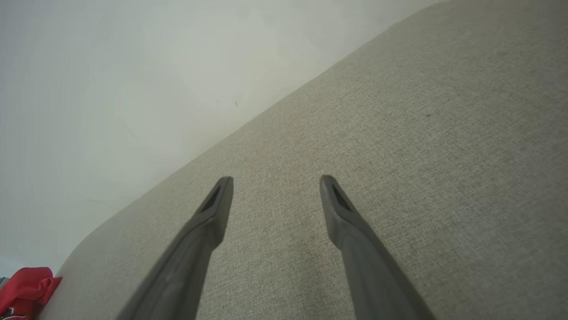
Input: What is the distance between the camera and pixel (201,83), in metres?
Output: 0.501 m.
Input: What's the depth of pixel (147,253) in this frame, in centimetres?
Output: 27.3 cm.
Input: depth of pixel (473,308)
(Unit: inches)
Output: 4.1 in.
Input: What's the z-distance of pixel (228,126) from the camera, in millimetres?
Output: 572 mm.
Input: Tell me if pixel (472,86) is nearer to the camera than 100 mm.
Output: No.
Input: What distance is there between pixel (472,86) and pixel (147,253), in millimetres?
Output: 385 mm.
